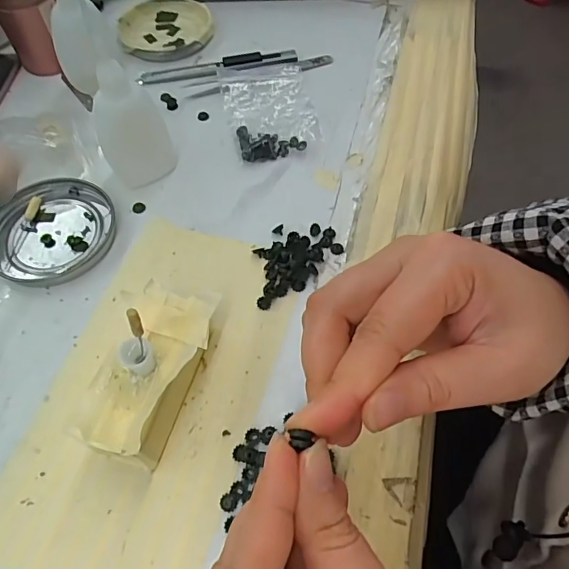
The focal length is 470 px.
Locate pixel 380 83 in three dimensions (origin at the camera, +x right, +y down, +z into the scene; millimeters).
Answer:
(78, -163, 379)

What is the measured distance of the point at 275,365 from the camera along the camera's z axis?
0.854ft

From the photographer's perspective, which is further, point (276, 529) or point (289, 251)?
point (289, 251)

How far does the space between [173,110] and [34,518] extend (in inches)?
11.21

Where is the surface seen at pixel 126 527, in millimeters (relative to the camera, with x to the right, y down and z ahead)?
(-73, 113, 223)

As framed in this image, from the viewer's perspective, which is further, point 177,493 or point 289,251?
point 289,251

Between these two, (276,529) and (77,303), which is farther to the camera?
(77,303)

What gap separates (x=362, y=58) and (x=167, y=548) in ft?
1.233

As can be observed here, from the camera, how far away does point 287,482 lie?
0.466ft

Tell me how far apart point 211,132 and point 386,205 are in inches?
5.63

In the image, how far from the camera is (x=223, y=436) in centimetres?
24.2

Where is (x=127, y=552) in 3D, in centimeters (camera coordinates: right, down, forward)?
(-7.1, 12.1, 21.7)

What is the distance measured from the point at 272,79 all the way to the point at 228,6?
12.4 cm

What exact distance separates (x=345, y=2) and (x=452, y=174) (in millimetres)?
225

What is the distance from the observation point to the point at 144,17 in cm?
42.4

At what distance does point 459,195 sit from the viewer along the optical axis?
325 mm

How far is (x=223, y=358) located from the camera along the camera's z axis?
26.3 cm

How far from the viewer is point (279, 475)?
0.143 m

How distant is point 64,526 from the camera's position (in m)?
0.224

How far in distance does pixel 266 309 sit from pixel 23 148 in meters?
0.205

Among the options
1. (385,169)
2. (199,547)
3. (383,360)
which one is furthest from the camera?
(385,169)

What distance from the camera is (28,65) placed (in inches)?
15.12

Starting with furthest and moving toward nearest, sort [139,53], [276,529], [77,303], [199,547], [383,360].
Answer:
[139,53], [77,303], [199,547], [383,360], [276,529]
